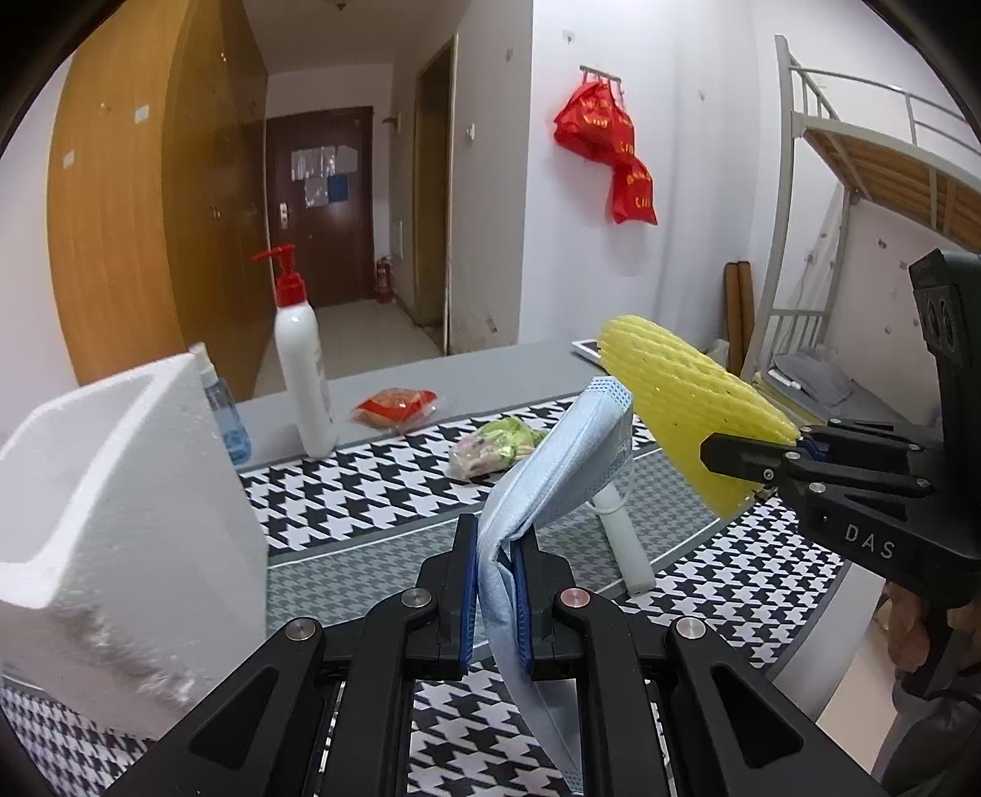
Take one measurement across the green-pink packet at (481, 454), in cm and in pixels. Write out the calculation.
True size ≈ 8.4 cm
Opposite edges: (449, 474), (529, 426)
Size in pixels = sqrt((529 - 449)^2 + (474 - 426)^2) = 93 px
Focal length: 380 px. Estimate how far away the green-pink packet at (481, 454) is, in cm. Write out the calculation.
Depth = focal length * true size / size in pixels = 380 * 8.4 / 93 = 34.3 cm
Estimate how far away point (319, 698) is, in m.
0.056
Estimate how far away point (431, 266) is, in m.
2.584
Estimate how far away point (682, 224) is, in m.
1.486
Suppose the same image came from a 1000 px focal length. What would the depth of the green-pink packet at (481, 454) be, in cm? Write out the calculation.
Depth = focal length * true size / size in pixels = 1000 * 8.4 / 93 = 90.3 cm
